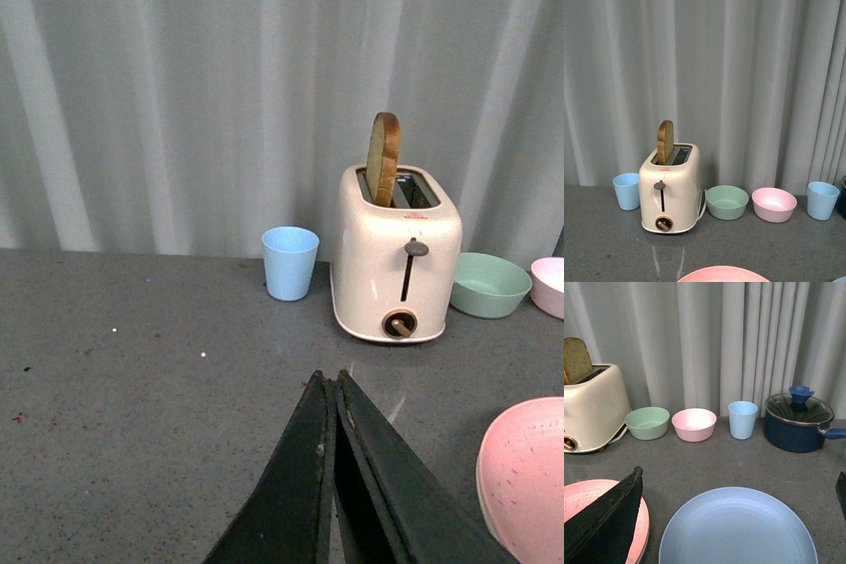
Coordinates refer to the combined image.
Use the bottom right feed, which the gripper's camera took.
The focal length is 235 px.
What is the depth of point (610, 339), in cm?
63.2
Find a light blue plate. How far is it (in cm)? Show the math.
Pixel: (737, 528)
Edges: (667, 525), (804, 525)
Size in the image = 804 - 667 = 137 px
Physical size ≈ 21.1 cm
Distance = focal length · physical size / size in the image = 235 · 21.1 / 137 = 36.2 cm
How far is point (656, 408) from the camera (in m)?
0.673
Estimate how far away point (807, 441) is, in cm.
54.3
